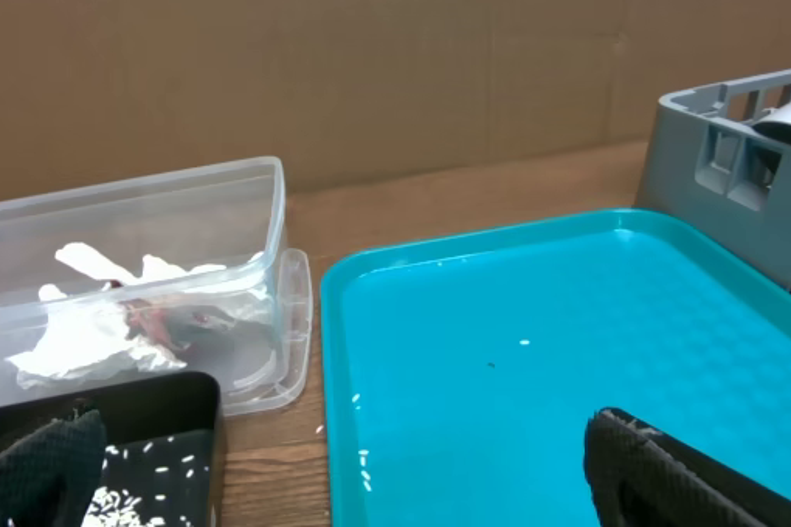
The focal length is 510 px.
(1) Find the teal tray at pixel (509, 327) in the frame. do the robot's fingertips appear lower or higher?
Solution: Lower.
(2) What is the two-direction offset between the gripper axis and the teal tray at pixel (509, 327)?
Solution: Right by 11.2 cm, down by 13.2 cm.
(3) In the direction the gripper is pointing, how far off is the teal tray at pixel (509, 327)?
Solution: 22.2 cm.
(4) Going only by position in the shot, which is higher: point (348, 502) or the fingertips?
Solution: The fingertips.
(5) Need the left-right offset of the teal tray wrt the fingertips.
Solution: Right by 11.2 cm.
